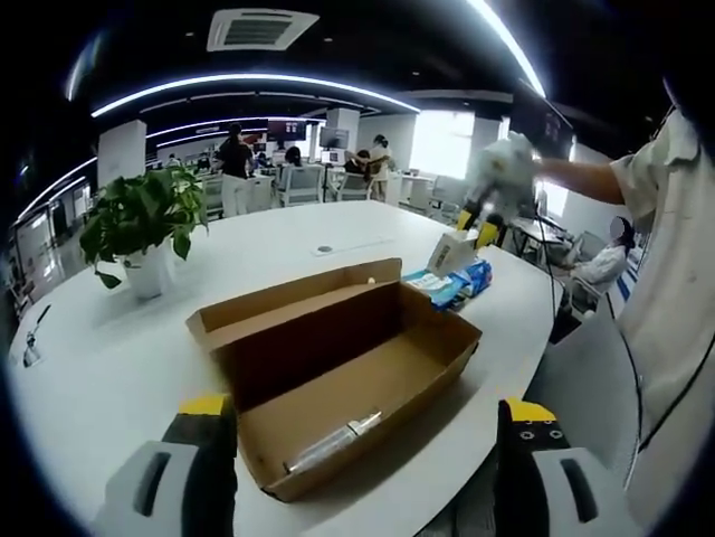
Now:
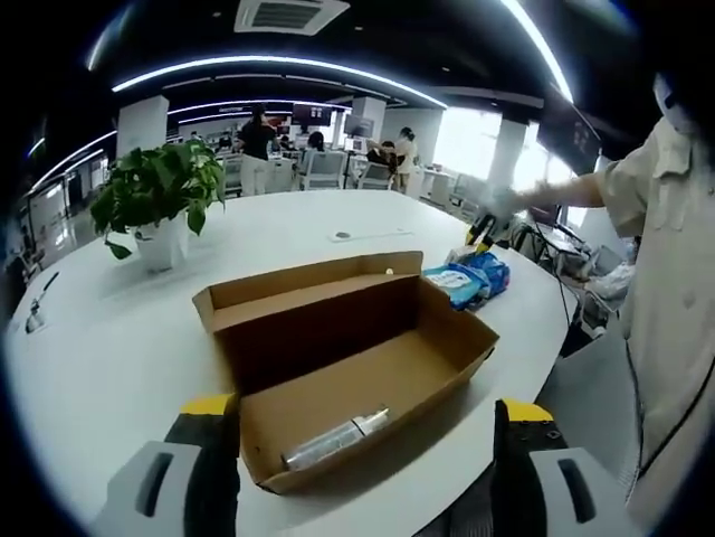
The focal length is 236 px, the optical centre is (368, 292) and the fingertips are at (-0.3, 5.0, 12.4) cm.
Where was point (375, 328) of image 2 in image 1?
[362, 335]
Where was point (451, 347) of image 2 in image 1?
[437, 346]
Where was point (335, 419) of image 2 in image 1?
[332, 425]
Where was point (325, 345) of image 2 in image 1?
[315, 355]
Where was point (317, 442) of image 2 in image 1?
[317, 448]
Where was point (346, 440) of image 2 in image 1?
[343, 442]
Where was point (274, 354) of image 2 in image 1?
[267, 368]
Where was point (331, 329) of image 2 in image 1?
[319, 340]
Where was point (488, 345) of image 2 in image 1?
[472, 341]
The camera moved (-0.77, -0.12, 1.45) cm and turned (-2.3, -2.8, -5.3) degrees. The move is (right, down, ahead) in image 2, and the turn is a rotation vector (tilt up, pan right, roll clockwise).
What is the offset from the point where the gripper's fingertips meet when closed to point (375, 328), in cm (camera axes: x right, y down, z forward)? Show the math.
Same point in image 1: (362, 335)
Lens distortion: small
With the camera's turn undone = (362, 335) rotated by (2.3, 2.8, 5.3) degrees = (370, 325)
Disparity in x = 370 - 375 = -5 px, too small to triangulate
Depth: about 34.3 cm
Right of the camera = (x - centre x) * depth / focal length = (375 - 368) * 34.3 / 236 = 1.0 cm
Down from the camera = (y - centre y) * depth / focal length = (328 - 292) * 34.3 / 236 = 5.2 cm
Offset = (right, down, depth) - fingertips = (1.0, 5.2, 34.3) - (-0.3, 5.0, 12.4) = (1.3, 0.2, 21.9) cm
If I closed now, would that point be between the fingertips? no
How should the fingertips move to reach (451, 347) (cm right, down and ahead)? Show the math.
Same point in image 1: (437, 346)
Lens distortion: small
With the camera's turn undone = (437, 346) rotated by (2.3, 2.8, 5.3) degrees = (444, 344)
Disparity in x = 444 - 451 = -7 px, too small to triangulate
Depth: about 32.2 cm
Right of the camera: about 12.1 cm
Down from the camera: about 8.0 cm
Offset = (right, down, depth) - fingertips = (12.1, 8.0, 32.2) - (-0.3, 5.0, 12.4) = (12.4, 3.0, 19.8) cm
If I closed now, would that point be between the fingertips? no
